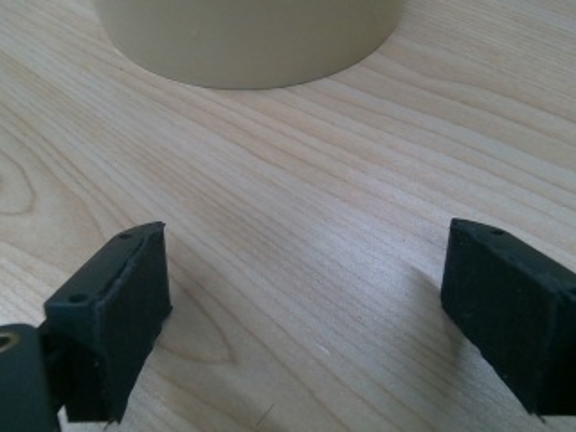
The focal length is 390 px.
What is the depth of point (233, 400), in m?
0.091
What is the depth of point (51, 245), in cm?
11.1
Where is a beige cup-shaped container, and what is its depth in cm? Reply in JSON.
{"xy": [222, 44], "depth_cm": 12.4}
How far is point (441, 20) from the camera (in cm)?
16.1
